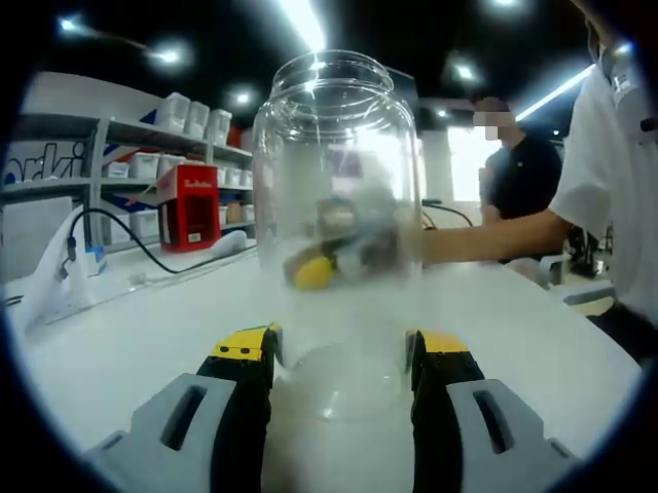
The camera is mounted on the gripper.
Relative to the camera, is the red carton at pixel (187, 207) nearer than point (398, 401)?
No
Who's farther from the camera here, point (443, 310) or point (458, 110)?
point (458, 110)
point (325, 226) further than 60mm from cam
Yes
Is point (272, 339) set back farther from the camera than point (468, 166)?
No
